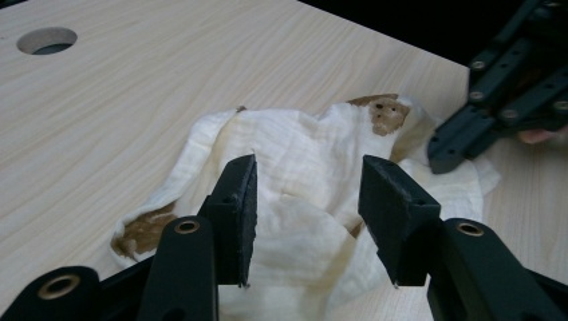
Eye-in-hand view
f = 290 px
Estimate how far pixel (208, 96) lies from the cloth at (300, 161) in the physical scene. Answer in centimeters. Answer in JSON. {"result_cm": 10.4}
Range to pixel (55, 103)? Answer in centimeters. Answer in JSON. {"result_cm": 23.2}
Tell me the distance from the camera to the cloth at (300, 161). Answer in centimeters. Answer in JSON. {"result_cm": 21.7}
